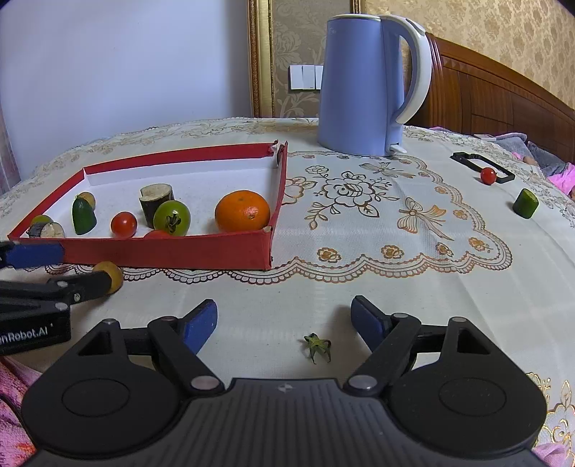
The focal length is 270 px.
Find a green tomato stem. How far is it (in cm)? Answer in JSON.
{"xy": [317, 347], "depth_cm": 13.9}
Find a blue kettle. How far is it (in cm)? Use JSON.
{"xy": [363, 83], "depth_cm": 32.6}
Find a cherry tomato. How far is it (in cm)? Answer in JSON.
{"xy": [488, 175], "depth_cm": 30.9}
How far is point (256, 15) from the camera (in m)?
0.621
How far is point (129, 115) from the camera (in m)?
0.818
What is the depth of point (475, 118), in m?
0.842
